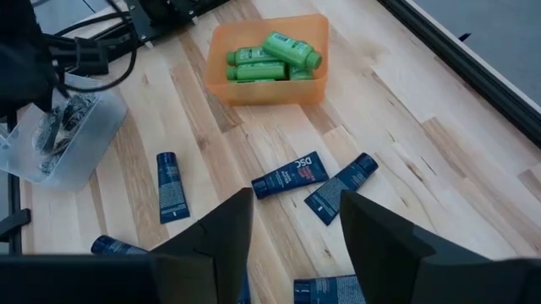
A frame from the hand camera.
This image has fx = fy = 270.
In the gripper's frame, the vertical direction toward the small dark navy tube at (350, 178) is down.
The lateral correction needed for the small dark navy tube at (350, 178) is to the right.
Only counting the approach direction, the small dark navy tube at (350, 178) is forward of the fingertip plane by 22.7 centimeters.
